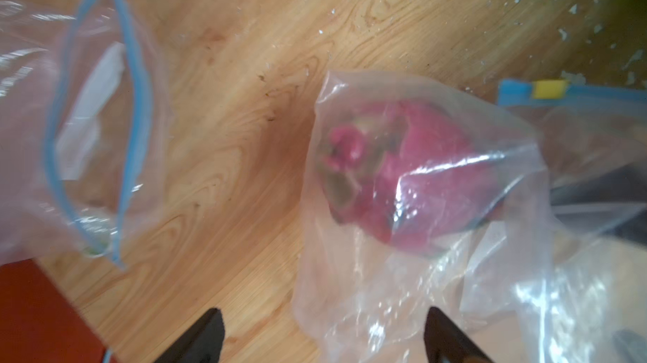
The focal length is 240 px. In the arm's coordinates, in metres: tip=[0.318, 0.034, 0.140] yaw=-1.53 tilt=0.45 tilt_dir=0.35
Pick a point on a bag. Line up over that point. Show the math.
Bag: at (74, 111)
Going straight down, the gripper lands at: (340, 239)
Error right in the image ~ -0.259 m
Error up in the image ~ 0.113 m
Image right, in the arm's axes = (cos(yaw), sin(yaw)) = (cos(-1.53), sin(-1.53)) = (0.041, -0.999)
Image up, in the arm's axes = (-sin(yaw), cos(yaw)) = (0.999, 0.041)
Move = error right * image right + error up * image up = -0.259 * (0.041, -0.999) + 0.113 * (0.999, 0.041) = (0.102, 0.263) m
Target = tip + move = (0.318, 0.034) + (0.102, 0.263) = (0.420, 0.297) m
Distance to move = sqrt(0.102**2 + 0.263**2) = 0.282 m
Lined up to begin with (within 0.02 m)? 0.282 >= 0.02, so no
